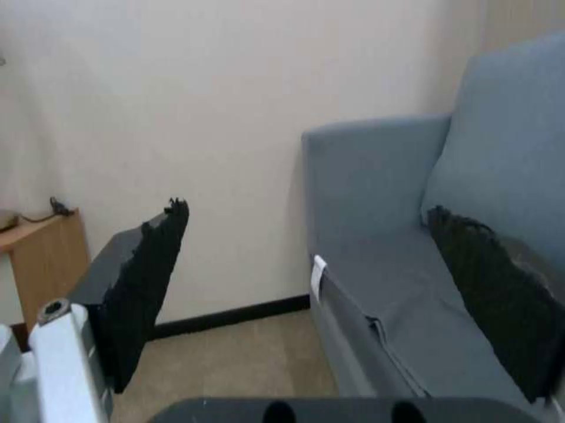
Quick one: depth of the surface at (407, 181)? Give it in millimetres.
Maybe 1016 millimetres.
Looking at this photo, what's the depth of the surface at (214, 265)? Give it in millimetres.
Roughly 1154 millimetres from the viewpoint.
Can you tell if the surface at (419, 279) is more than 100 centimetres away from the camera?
no
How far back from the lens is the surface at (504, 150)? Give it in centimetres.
Somewhere near 72.2 centimetres.
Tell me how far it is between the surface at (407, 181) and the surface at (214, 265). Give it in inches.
Somewhere around 30.3 inches.
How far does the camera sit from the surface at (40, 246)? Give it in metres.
Close to 0.811 metres.
